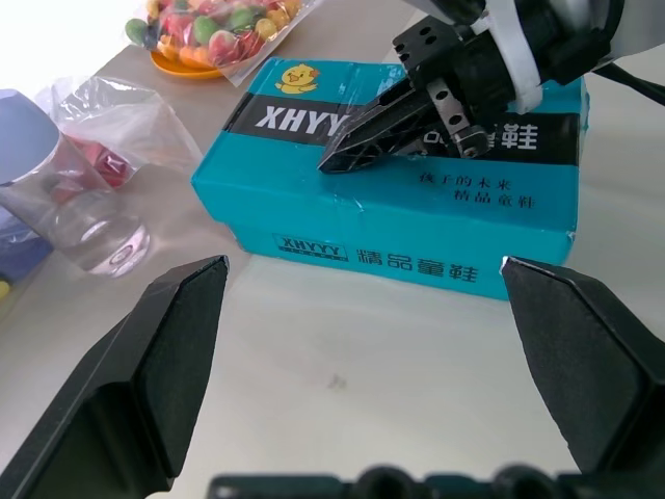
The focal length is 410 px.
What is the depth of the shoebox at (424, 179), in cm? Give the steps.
Real size ≈ 22.2 cm
Opposite edges: (203, 159), (578, 193)
Size in the image = sqrt((578 - 203)^2 + (193 - 159)^2) = 377 px
Distance from the camera = focal length * real size / size in the image = 410 * 22.2 / 377 = 24.1 cm
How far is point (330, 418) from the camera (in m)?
0.240
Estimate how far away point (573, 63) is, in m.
0.165
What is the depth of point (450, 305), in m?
0.262
